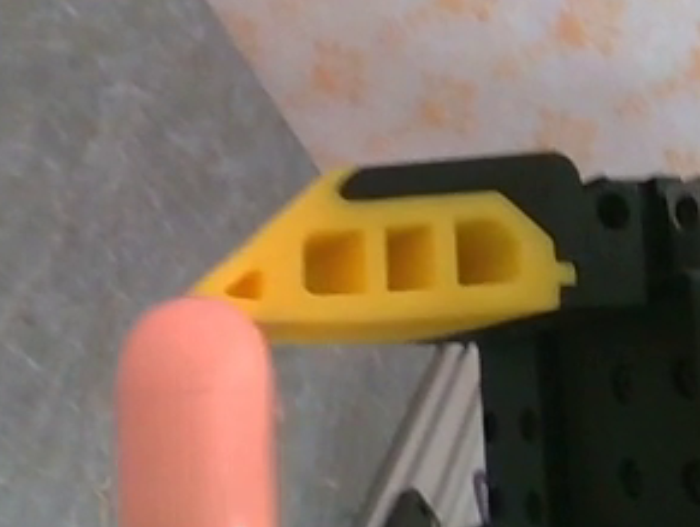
Point (669, 186) — depth? (Unit: meters) A rough figure will do. Tell me briefly. -> 0.17 m.
Give the depth of point (85, 513) relative to the camera. (Unit: meters) A rough figure will do. Tell me briefly. -> Point (85, 513) sits about 0.43 m away.
quick q: point (200, 253) under 0.3 m from the cam? -> No
Let me know the depth of point (311, 323). (Unit: meters) A rough figure will do. Tell me briefly. -> Roughly 0.15 m from the viewpoint.
I'd like the distance from the camera to point (265, 176). (Unit: meters) A rough figure will do. Tell me briefly. -> 0.70 m, roughly.
